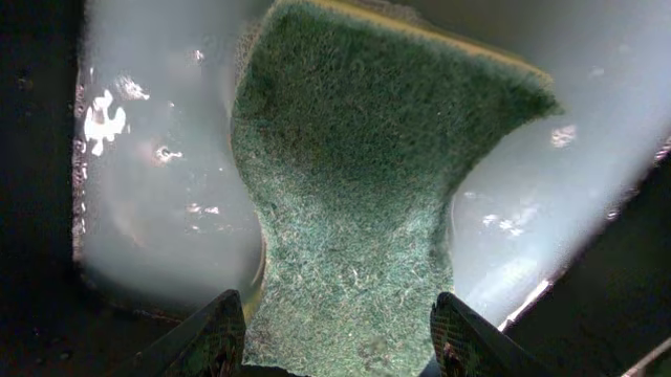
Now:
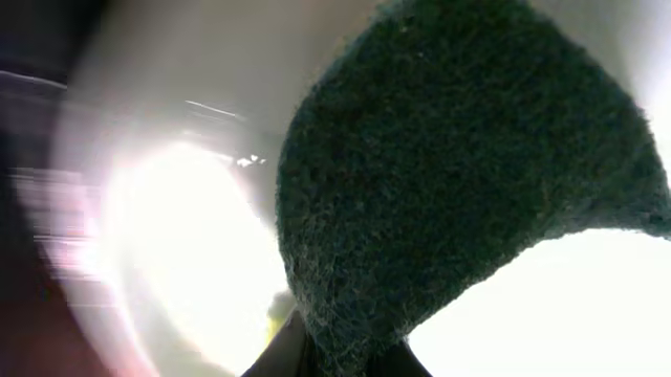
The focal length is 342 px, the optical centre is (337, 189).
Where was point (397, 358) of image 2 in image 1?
on the gripper
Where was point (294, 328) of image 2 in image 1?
on the gripper
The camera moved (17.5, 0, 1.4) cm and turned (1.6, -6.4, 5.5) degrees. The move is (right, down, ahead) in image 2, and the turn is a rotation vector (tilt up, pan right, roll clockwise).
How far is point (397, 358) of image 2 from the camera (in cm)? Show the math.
Match in image 1: it moves with the camera, so can't triangulate
Depth by eye ≈ 5.9 cm
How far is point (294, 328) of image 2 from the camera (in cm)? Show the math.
Match in image 1: it moves with the camera, so can't triangulate
Depth by eye ≈ 7.0 cm
